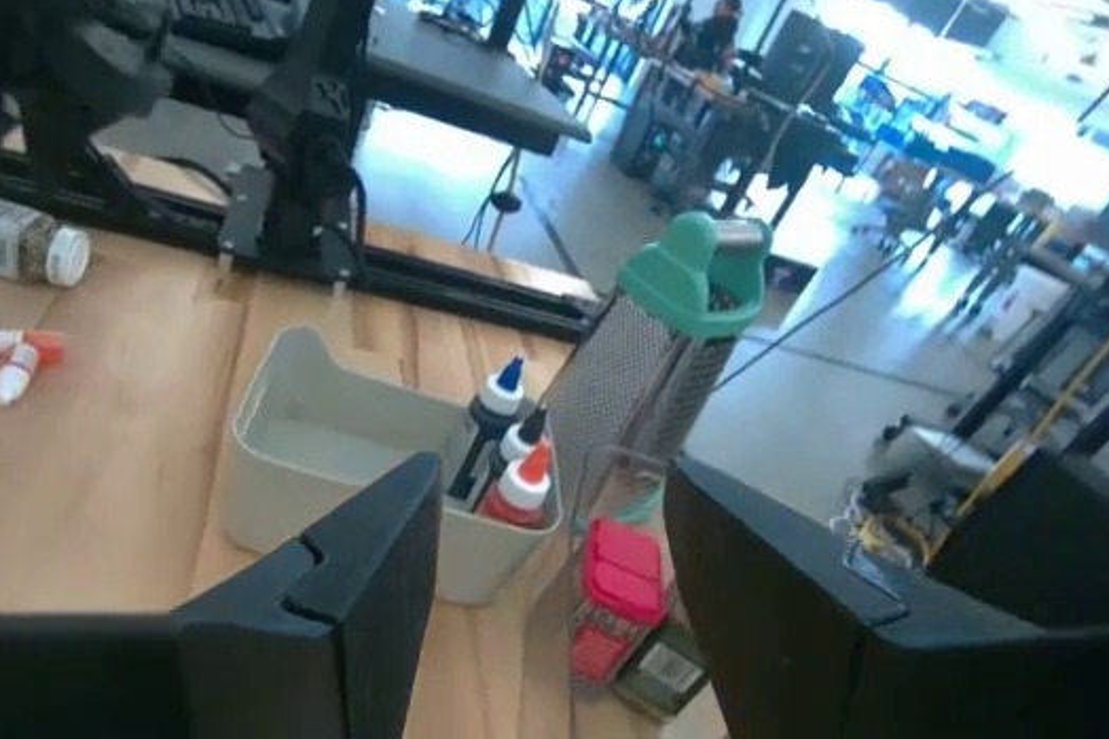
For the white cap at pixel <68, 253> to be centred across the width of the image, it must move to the right.
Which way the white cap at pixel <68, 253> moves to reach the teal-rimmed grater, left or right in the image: right.
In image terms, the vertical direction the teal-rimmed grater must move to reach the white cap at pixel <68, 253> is up.
